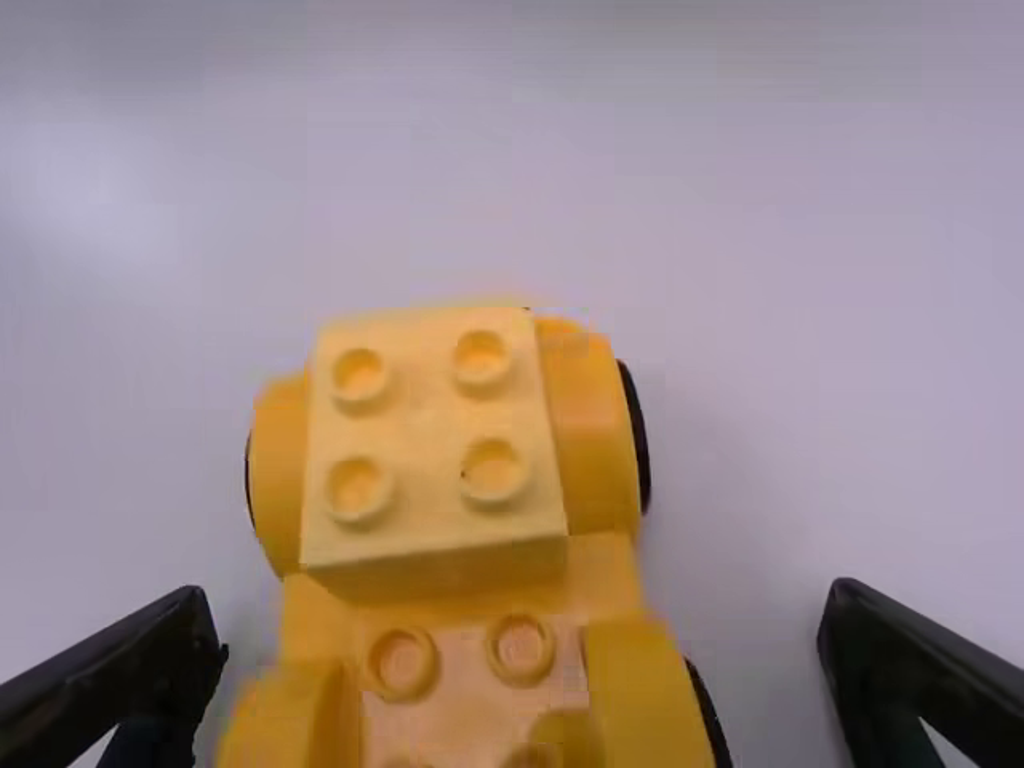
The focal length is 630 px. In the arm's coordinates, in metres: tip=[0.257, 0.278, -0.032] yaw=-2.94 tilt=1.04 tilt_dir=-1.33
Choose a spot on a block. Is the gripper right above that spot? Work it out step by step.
Block: pixel (432, 496)
Where the gripper would land: (518, 621)
Offset right in the image ≈ -0.008 m
Offset up in the image ≈ 0.008 m
Image right, in the arm's axes = (cos(yaw), sin(yaw)) = (cos(-2.94), sin(-2.94)) = (-0.980, -0.200)
Image up, in the arm's axes = (-sin(yaw), cos(yaw)) = (0.200, -0.980)
Move = offset right × image right + offset up × image up = -0.008 × (-0.980, -0.200) + 0.008 × (0.200, -0.980) = (0.009, -0.006) m
Goal = tip + move = (0.257, 0.278) + (0.009, -0.006) = (0.266, 0.272) m
Distance to move = √(0.009² + (-0.006)²) = 0.011 m
Lined up (within 0.02 m)? 0.011 < 0.02, so yes
